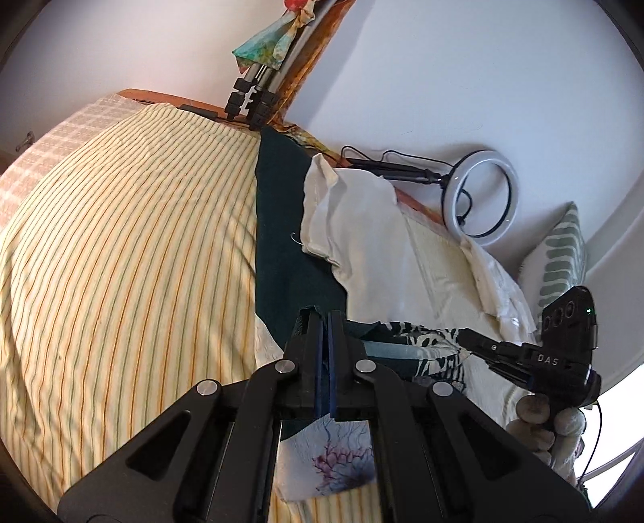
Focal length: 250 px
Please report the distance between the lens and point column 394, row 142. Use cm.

Close to 45 cm.

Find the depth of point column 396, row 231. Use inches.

About 14 in from the camera.

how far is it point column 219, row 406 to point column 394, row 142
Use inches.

Just about 20 in.

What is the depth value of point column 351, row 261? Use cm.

Somewhere near 26 cm.

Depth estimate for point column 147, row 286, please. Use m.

It's roughly 0.14 m from the lens.

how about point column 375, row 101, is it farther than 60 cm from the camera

No.

